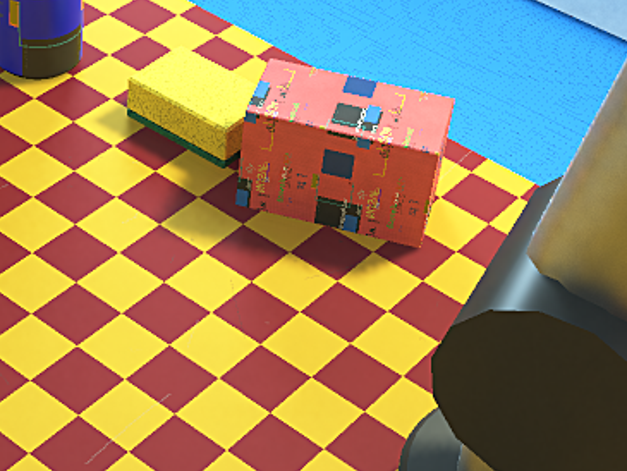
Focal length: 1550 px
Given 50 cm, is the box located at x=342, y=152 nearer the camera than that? No
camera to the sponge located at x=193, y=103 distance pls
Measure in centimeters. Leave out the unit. 104.7
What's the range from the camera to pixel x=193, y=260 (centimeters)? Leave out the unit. 97.9
